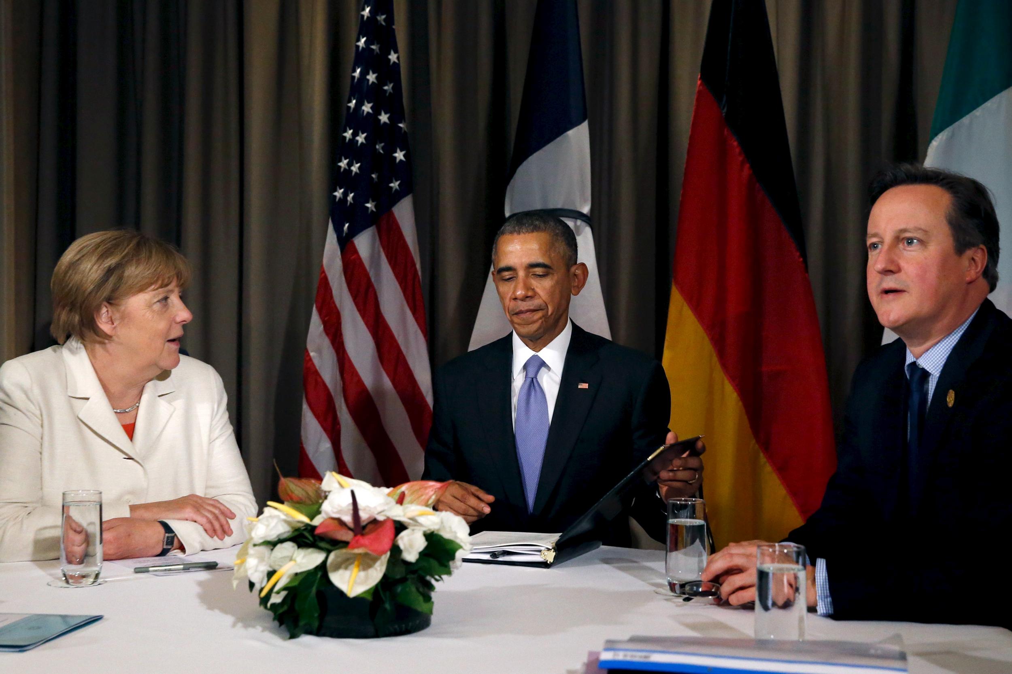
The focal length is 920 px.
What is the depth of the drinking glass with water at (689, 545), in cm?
177.8
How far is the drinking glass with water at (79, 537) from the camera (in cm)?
181.2
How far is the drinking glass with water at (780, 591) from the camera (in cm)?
139.3
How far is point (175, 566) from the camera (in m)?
1.974
